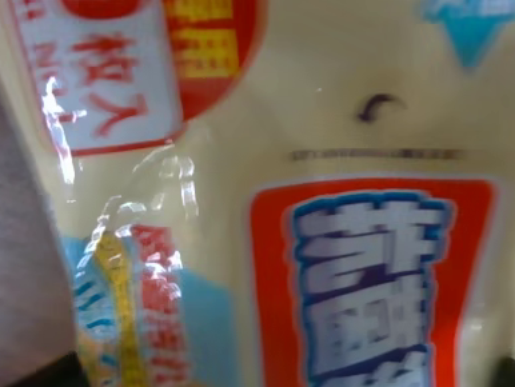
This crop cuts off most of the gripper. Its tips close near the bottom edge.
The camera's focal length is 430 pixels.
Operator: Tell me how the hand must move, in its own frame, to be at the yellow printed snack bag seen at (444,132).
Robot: It's 32 mm right, 50 mm up and 17 mm forward.
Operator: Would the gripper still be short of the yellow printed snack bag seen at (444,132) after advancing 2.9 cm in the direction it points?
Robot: No.
